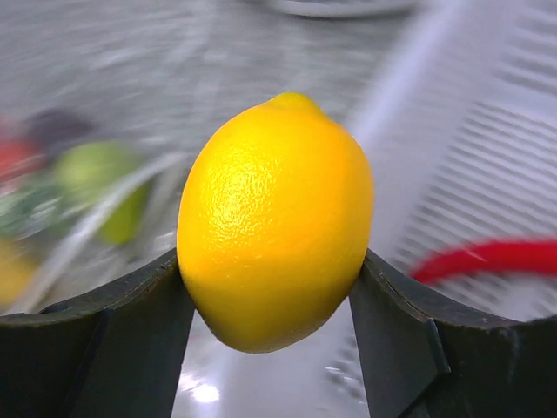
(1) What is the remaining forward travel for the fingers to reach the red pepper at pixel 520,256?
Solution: 4.2 centimeters.
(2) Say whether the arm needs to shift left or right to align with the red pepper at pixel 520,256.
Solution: Right.
